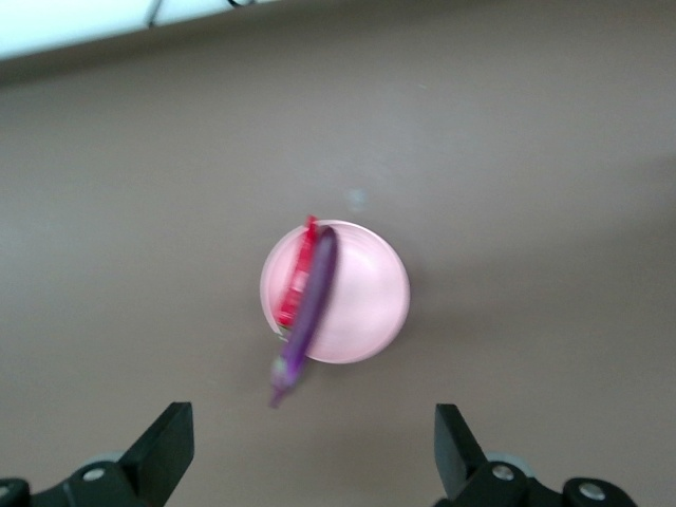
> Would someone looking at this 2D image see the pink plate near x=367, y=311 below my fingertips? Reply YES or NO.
NO.
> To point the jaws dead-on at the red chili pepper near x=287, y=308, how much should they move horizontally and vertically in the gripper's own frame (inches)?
Aligning the claw with the red chili pepper near x=287, y=308 in gripper coordinates takes 2.5 inches left and 1.7 inches down.
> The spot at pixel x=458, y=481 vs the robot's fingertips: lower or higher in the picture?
In the picture, the spot at pixel x=458, y=481 appears lower than the robot's fingertips.
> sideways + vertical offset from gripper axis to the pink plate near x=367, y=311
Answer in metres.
The sideways and vertical offset from the gripper's axis to the pink plate near x=367, y=311 is 0.045 metres right and 0.047 metres down.
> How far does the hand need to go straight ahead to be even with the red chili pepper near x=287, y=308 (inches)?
Estimated 15.5 inches.
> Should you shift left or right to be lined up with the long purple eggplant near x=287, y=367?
left
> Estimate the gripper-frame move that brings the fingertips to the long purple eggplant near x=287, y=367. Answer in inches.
Go 2.4 inches left, 4.4 inches down and 14.1 inches forward.
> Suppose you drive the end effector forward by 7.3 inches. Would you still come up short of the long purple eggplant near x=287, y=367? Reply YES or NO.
YES
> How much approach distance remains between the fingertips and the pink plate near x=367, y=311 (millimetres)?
Still 406 millimetres.
